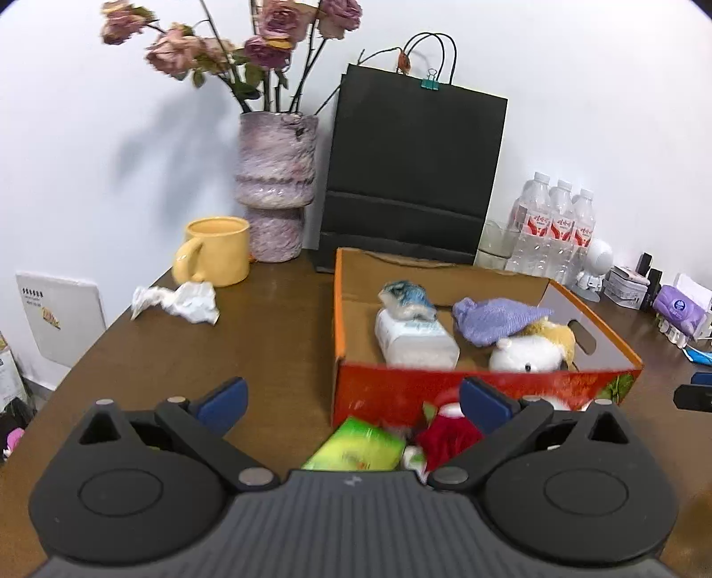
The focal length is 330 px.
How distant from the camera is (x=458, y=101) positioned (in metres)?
0.430

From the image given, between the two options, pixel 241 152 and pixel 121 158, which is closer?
pixel 241 152

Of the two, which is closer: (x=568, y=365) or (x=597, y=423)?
(x=597, y=423)

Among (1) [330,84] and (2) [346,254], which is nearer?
(2) [346,254]

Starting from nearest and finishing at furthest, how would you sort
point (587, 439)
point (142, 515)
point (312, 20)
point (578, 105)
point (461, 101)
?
point (142, 515) < point (587, 439) < point (312, 20) < point (461, 101) < point (578, 105)

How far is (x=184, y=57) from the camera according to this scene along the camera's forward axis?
0.932 ft

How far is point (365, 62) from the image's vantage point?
48.2cm

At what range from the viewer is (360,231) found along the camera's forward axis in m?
0.513

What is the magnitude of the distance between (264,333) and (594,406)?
0.338 m

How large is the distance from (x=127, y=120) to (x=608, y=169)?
1.074m

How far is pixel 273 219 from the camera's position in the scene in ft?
1.674

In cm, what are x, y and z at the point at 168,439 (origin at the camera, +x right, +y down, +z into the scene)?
(-5.4, 4.1, 8.0)

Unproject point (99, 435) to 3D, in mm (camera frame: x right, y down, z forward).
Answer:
(-73, 39, 68)

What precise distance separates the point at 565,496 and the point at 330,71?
634 millimetres

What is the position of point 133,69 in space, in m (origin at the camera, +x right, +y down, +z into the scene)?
(-0.467, -0.482, 0.455)

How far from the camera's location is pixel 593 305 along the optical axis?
1.967 feet

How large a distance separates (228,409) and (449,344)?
242 mm

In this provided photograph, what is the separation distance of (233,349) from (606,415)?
32.8 centimetres

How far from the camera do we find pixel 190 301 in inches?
14.64

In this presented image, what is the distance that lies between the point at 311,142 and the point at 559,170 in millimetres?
511

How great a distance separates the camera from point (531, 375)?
9.21 inches

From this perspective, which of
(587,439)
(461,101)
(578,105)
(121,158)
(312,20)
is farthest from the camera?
(121,158)

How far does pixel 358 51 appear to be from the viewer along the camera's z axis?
0.475 metres
